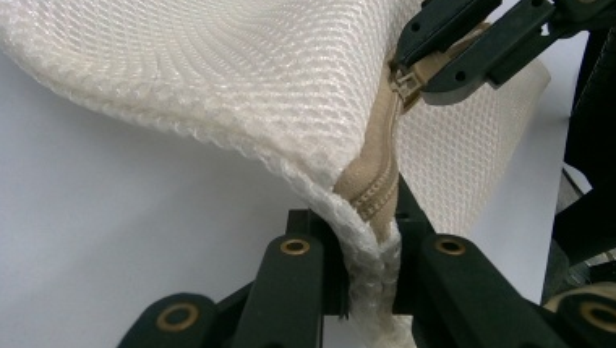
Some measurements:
1. Depth reading at the zipper slider near <406, 83> (centimetres)? No need to be exact. Digits only.
10
2. How far are the zipper slider near <406, 83> and pixel <64, 34> from each other (centimetres)? No need to be exact. Digits only.
10
3. depth of pixel <205, 277>
Measure in centimetres. No need to be exact. Digits only.
10
4. What's the distance from my viewpoint to pixel <187, 101> (centimetres)? No need to be exact. Digits only.
8
5. Find the distance between pixel <17, 157> and the camera. Measure in centimetres. No need to be exact. Digits only.
9
6. Tell me how far into the scene pixel <349, 275> sits, measured from the camera. Measure in centimetres. No need to be exact. Digits only.
8
7. Looking at this photo, what's the depth of pixel <64, 34> (centimetres)? No need to be exact. Digits only.
10
8. Guess how far pixel <104, 216> is from the lens. Measure in centimetres. No need to be exact. Digits only.
10
